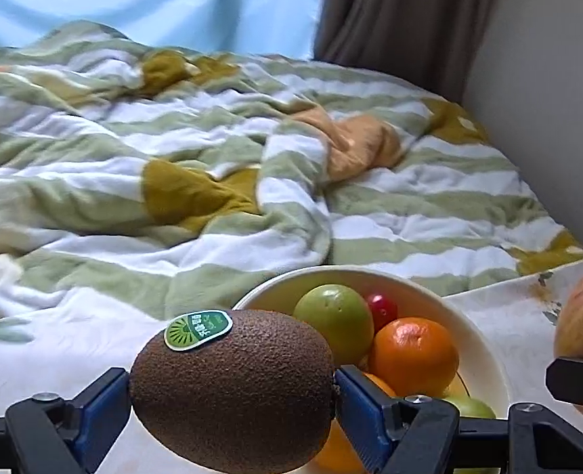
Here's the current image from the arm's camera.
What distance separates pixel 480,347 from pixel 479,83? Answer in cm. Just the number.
116.0
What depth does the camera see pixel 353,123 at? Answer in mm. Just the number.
952
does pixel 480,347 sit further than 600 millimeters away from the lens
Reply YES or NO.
NO
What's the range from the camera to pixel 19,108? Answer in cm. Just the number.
72.5
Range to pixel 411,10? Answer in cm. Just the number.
128.3
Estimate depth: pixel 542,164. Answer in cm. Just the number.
108.9
